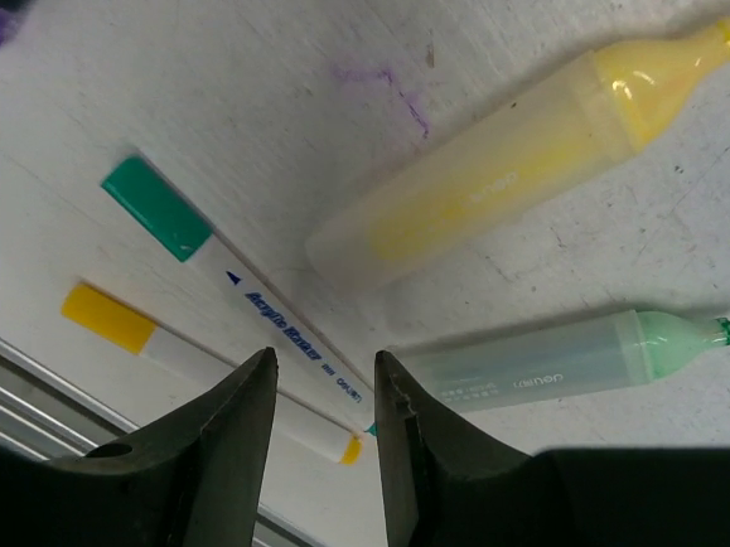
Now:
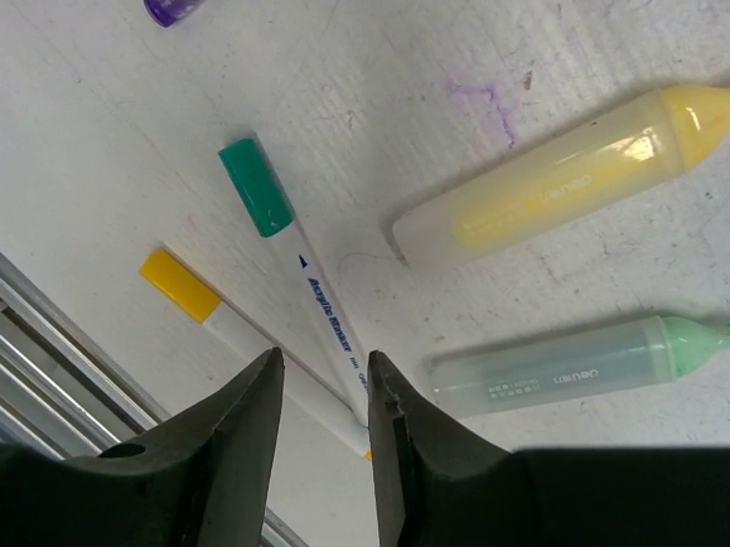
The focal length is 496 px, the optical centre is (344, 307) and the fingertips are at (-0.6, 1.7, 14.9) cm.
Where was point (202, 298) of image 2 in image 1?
[134, 327]
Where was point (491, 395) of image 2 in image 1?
[445, 399]
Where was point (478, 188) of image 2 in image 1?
[389, 195]
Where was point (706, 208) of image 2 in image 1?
[677, 184]
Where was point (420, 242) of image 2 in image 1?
[335, 262]
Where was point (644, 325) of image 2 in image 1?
[616, 322]
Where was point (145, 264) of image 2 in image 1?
[66, 301]
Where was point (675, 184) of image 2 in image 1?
[632, 162]
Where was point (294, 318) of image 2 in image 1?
[236, 337]
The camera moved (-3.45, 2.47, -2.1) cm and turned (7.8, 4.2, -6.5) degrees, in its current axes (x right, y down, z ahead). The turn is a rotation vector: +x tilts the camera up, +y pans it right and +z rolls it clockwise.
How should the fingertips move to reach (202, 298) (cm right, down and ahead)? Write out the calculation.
In image 1: (134, 327)
Lens distortion: small
Without the rotation = (134, 327) rotated by (-7.8, -4.2, 6.5) degrees = (82, 370)
Disparity in x = 82 - 202 = -120 px
Pixels from centre = 82 - 344 = -262 px
Depth = (focal length * move right - pixels from centre * move ahead) / disparity = (496 * (-3.45) - (-262) * (-2.1)) / (-120) = (-1711.2 - 550.2) / (-120) = -2261.4 / (-120) = 18.8 cm
Right of the camera = (x - centre x) * depth / focal length = (202 - 344) * 18.8 / 496 = -5.4 cm
Down from the camera = (y - centre y) * depth / focal length = (298 - 307) * 18.8 / 496 = -0.3 cm
Offset = (right, down, depth) - fingertips = (-5.4, -0.3, 18.8) - (-0.6, 1.7, 14.9) = (-4.8, -2.0, 3.9) cm
Is that point where the fingertips would close? no
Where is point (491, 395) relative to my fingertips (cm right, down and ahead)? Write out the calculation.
In image 1: (445, 399)
Lens distortion: small
Without the rotation = (445, 399) rotated by (-7.8, -4.2, 6.5) degrees = (395, 479)
Disparity in x = 395 - 491 = -96 px
Pixels from centre = 395 - 344 = 51 px
Depth = (focal length * move right - pixels from centre * move ahead) / disparity = (496 * (-3.45) - 51 * (-2.1)) / (-96) = (-1711.2 - (-107.1)) / (-96) = -1604.1 / (-96) = 16.7 cm
Right of the camera = (x - centre x) * depth / focal length = (491 - 344) * 16.7 / 496 = 4.9 cm
Down from the camera = (y - centre y) * depth / focal length = (395 - 307) * 16.7 / 496 = 3.0 cm
Offset = (right, down, depth) - fingertips = (4.9, 3.0, 16.7) - (-0.6, 1.7, 14.9) = (5.5, 1.3, 1.8) cm
Is that point where the fingertips would close? no
